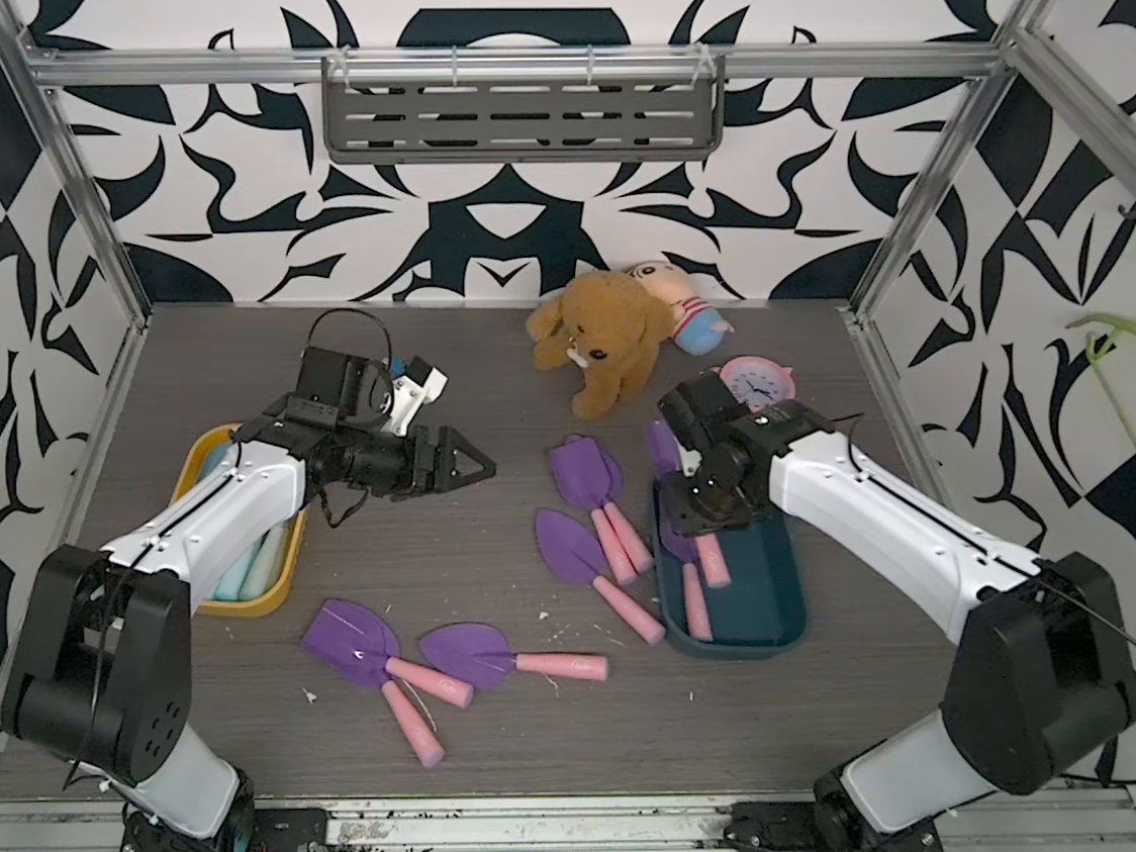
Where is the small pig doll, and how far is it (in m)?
(700, 328), 1.119 m
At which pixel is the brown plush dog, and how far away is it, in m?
(608, 328), 0.970 m
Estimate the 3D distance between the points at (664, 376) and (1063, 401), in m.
0.466
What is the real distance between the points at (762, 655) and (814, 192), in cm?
66.3
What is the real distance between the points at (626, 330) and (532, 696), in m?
0.452
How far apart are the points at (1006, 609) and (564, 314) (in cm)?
63.2
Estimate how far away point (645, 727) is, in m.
0.838
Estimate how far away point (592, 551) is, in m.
0.958
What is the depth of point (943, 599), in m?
0.484
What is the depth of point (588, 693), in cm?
85.5
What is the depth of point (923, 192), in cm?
109.3
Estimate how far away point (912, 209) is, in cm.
111.5
